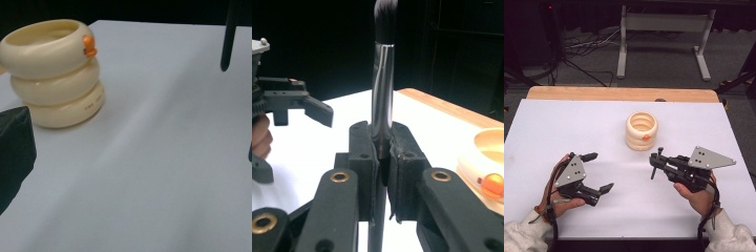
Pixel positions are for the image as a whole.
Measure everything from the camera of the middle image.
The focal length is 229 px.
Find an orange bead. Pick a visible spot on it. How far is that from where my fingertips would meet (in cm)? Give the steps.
Where the fingertips would meet: pixel (375, 139), depth ~ 11.2 cm
Orange bead: pixel (495, 185), depth ~ 19.1 cm
Forward = object depth - fingertip depth = 19.1 - 11.2 = 7.9 cm
Right of the fingertips ~ 10.7 cm
Down from the fingertips ~ 4.4 cm
Straight-line distance = sqrt(forward**2 + right**2 + down**2) = sqrt(7.9**2 + 10.7**2 + 4.4**2) = 14.0 cm
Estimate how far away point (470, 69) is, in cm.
141.8
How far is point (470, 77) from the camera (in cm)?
143.6
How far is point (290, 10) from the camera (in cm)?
92.2
